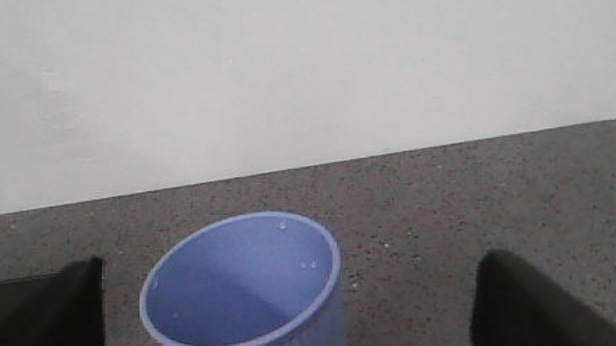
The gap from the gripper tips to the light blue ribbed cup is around 224 mm.
